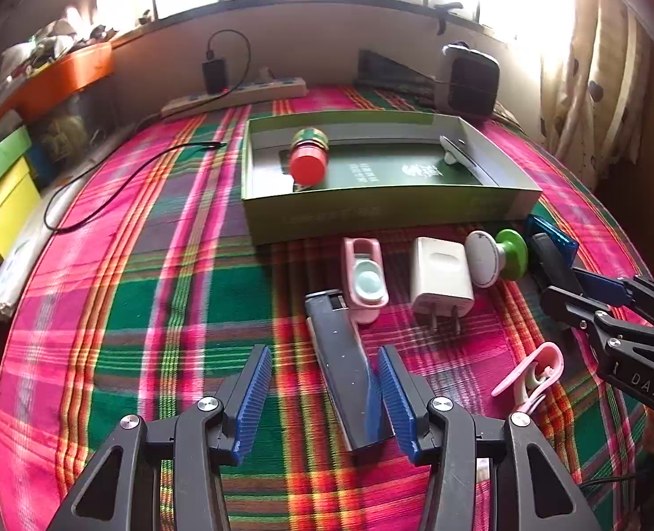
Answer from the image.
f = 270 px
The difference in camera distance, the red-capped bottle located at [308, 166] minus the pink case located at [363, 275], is 6.2 centimeters.
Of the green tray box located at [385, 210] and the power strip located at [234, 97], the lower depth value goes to the green tray box.
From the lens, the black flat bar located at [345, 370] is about 10.9 centimeters away.
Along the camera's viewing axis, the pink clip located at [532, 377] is 10.0 centimeters out.
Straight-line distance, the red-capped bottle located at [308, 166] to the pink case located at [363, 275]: 10.4 centimeters.
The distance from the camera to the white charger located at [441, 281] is 13.1 centimeters.
